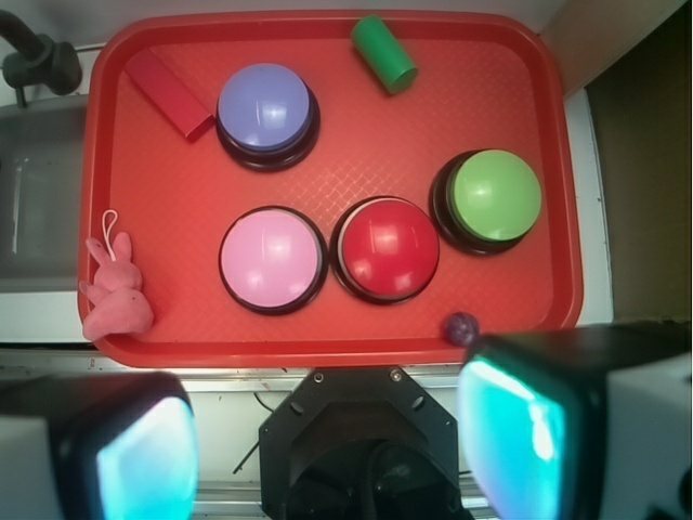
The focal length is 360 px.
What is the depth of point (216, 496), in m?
0.283
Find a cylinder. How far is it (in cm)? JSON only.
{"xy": [384, 51], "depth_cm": 28.5}
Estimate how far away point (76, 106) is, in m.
0.311
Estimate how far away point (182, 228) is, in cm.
29.7
